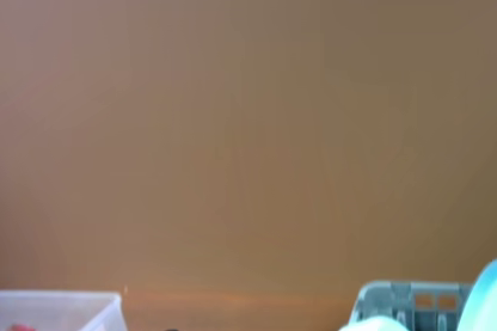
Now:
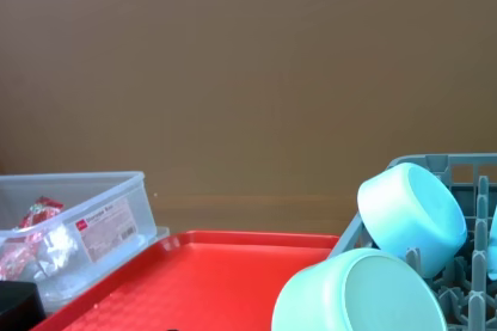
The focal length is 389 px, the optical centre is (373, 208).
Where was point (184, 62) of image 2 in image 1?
[161, 177]
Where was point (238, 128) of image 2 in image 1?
[213, 236]
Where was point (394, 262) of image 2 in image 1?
out of view
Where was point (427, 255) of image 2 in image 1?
out of view
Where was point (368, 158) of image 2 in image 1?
[338, 266]
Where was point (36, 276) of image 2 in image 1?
out of view
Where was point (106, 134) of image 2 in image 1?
[77, 235]
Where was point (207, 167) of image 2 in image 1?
[180, 268]
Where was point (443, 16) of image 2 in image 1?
[406, 153]
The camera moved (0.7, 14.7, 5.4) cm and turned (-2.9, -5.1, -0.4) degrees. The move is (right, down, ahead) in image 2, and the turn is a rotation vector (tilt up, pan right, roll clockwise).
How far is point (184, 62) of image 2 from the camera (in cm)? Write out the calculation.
In image 1: (161, 177)
Lens distortion: small
Without the rotation = (161, 177) rotated by (2.9, 5.1, 0.4) degrees = (203, 158)
Parallax in y = 158 - 62 = 96 px
Pixels from centre = 158 - 208 = -50 px
Depth = (focal length · move down - pixels from centre · move ahead) / parallax = (389 · 14.7 - (-50) · 5.4) / 96 = (5718.3 - (-270)) / 96 = 5988.3 / 96 = 62.4 cm
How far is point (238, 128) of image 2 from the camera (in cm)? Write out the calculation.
In image 1: (213, 236)
Lens distortion: small
Without the rotation = (213, 236) rotated by (2.9, 5.1, 0.4) degrees = (252, 215)
Parallax in y = 215 - 128 = 87 px
Pixels from centre = 215 - 208 = 7 px
Depth = (focal length · move down - pixels from centre · move ahead) / parallax = (389 · 14.7 - 7 · 5.4) / 87 = (5718.3 - 37.8) / 87 = 5680.5 / 87 = 65.3 cm
